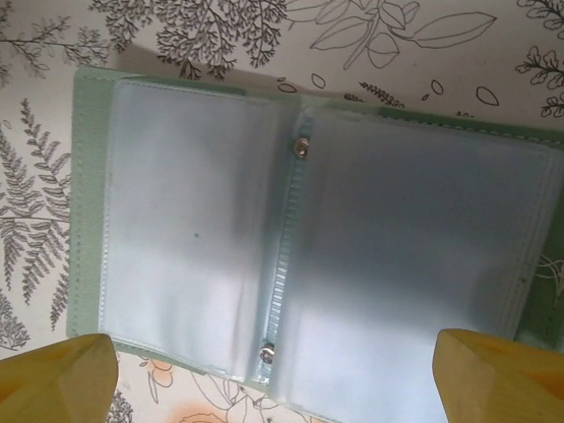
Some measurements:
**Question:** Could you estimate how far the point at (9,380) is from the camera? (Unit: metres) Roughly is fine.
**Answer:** 0.07 m or so.

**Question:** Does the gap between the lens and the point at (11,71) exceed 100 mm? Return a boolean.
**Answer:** True

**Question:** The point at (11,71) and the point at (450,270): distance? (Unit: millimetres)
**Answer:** roughly 187 mm

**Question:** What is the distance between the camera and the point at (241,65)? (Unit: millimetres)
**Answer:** Looks like 130 mm.

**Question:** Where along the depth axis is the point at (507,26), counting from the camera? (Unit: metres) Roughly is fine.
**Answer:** Around 0.10 m.

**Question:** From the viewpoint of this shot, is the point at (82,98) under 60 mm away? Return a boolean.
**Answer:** False

